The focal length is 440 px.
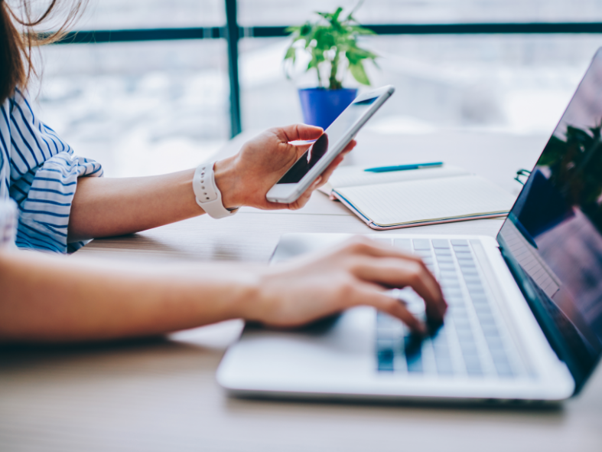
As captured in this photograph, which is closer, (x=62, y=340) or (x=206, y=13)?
(x=62, y=340)

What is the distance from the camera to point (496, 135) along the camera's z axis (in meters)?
1.25

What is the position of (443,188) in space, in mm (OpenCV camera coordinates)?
(255, -67, 784)

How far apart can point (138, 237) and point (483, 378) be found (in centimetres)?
51

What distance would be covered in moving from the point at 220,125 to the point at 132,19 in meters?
0.58

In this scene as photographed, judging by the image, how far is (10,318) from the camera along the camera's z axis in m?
0.34

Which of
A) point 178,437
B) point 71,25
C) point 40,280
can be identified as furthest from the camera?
point 71,25

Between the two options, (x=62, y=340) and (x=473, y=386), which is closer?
(x=473, y=386)

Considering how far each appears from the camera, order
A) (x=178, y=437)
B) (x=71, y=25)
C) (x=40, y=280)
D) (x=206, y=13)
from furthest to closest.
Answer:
(x=206, y=13), (x=71, y=25), (x=40, y=280), (x=178, y=437)

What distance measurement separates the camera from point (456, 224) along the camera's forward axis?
0.66 m

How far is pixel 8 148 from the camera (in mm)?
618

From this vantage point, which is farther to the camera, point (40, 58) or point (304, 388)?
point (40, 58)

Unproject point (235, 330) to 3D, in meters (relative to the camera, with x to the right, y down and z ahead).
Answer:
(-0.06, 0.10, 0.40)

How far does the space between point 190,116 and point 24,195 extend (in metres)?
1.77

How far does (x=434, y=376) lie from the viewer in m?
0.31

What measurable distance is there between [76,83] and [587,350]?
251 cm

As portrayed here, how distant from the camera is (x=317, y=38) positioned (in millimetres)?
1003

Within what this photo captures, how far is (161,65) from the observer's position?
7.07 feet

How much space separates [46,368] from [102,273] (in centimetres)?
8

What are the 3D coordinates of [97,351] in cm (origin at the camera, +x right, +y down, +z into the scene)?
(-17, 10, 37)

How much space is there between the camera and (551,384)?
294 millimetres

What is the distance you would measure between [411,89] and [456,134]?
0.97 meters

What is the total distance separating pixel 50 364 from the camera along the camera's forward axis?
35cm
